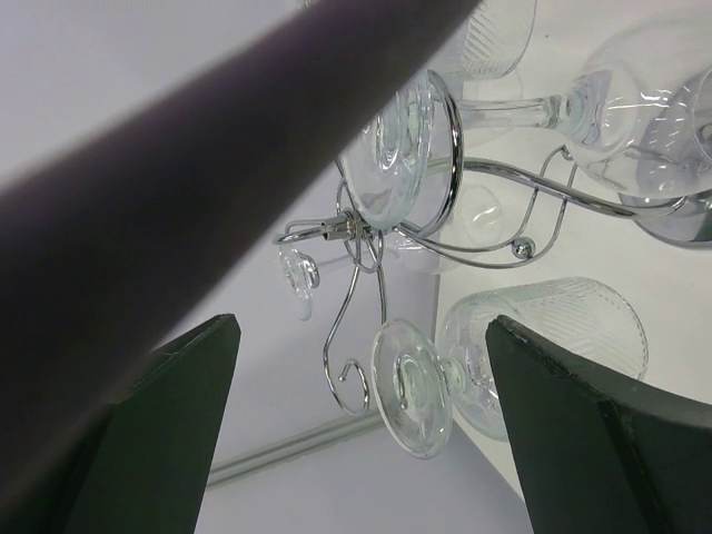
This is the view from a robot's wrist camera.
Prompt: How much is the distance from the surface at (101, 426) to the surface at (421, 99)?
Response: The distance of the surface at (101, 426) from the surface at (421, 99) is about 112 millimeters.

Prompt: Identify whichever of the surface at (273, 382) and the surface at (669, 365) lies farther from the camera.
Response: Comparing the surface at (273, 382) with the surface at (669, 365), the object at greater depth is the surface at (273, 382).

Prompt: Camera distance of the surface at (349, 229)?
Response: From the viewpoint of this photo, the surface at (349, 229) is 236 millimeters away.

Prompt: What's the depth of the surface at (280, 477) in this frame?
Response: From the viewpoint of this photo, the surface at (280, 477) is 795 millimeters away.

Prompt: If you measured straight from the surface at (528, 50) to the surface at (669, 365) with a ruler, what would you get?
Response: The real-world distance between the surface at (528, 50) and the surface at (669, 365) is approximately 374 millimeters.

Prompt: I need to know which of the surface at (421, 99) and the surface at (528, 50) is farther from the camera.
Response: Ranking the surface at (421, 99) and the surface at (528, 50) by depth, the farther comes out as the surface at (528, 50).

